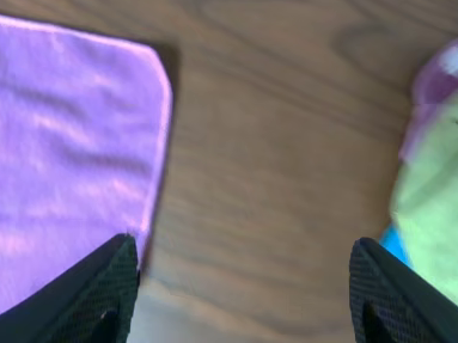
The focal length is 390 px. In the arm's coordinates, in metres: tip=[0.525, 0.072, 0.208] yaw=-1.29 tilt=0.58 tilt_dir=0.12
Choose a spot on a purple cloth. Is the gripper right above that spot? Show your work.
Purple cloth: pixel (18, 105)
Where the gripper would land: (213, 208)
Offset right in the picture ≈ -0.157 m
Offset up in the picture ≈ 0.080 m
Picture right, in the arm's axes = (cos(yaw), sin(yaw)) = (cos(-1.29), sin(-1.29)) = (0.277, -0.961)
Picture up, in the arm's axes = (-sin(yaw), cos(yaw)) = (0.961, 0.277)
Move = offset right * picture right + offset up * picture up = -0.157 * (0.277, -0.961) + 0.080 * (0.961, 0.277) = (0.033, 0.173) m
Goal = tip + move = (0.525, 0.072) + (0.033, 0.173) = (0.558, 0.245) m
Length of the move = sqrt(0.033^2 + 0.173^2) = 0.176 m
Lined up (within 0.02 m)? 0.176 >= 0.02, so no
